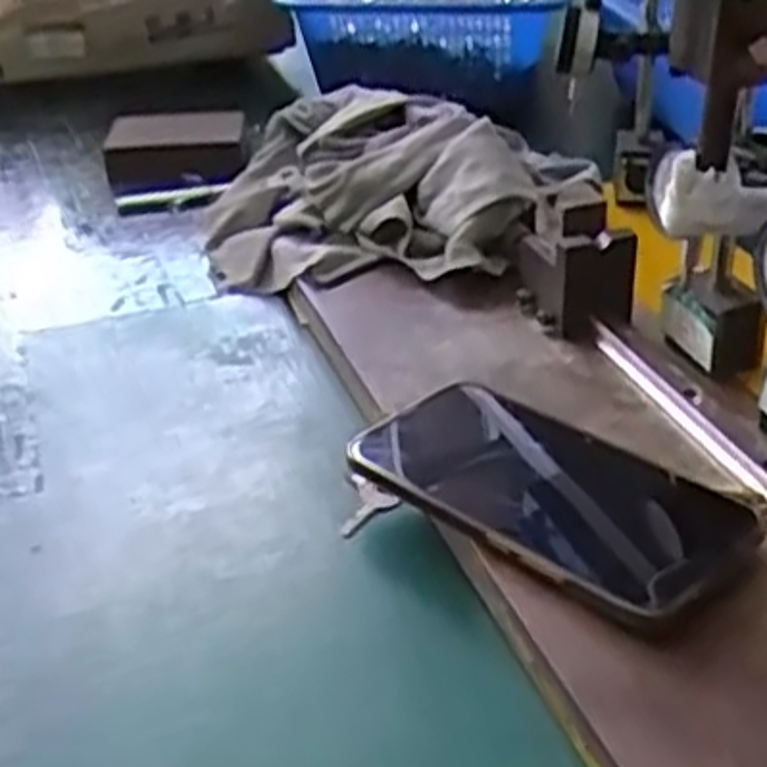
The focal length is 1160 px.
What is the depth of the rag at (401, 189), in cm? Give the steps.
Opposite edges: (210, 206), (601, 176)
Actual size ≈ 23.0 cm
Apparent size = √((601 - 210)² + (206 - 176)²) = 392 px
Depth = focal length × actual size / apparent size = 1160 × 23.0 / 392 = 68.1 cm
